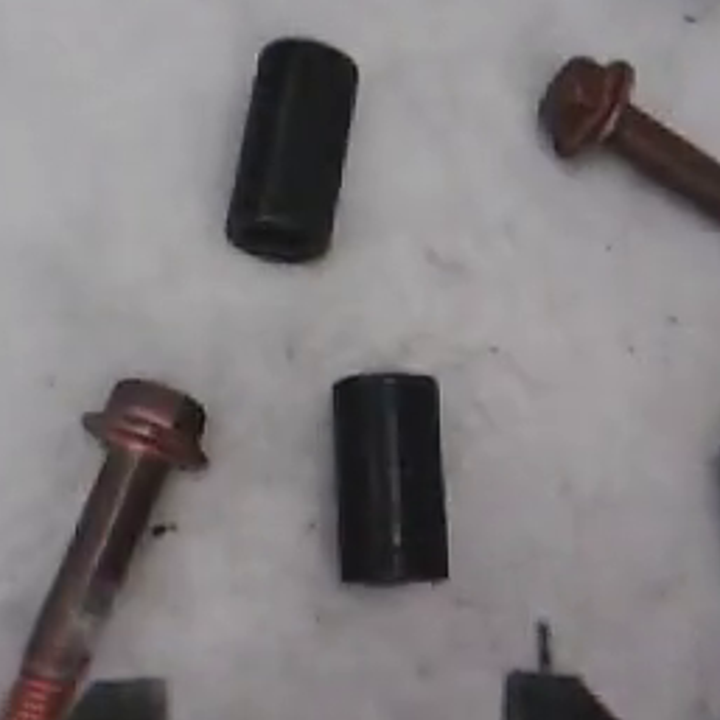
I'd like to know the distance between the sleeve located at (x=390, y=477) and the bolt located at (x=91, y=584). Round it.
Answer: 2 in.
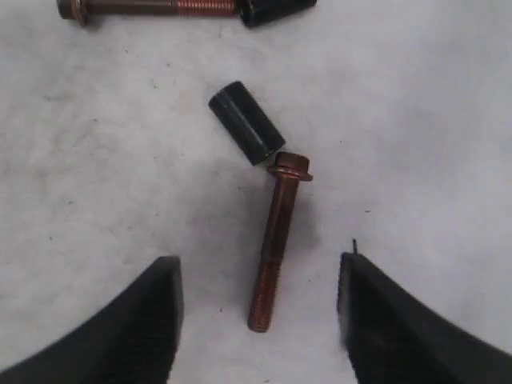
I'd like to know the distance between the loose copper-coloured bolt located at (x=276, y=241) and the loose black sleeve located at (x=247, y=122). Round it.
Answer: 2 in.
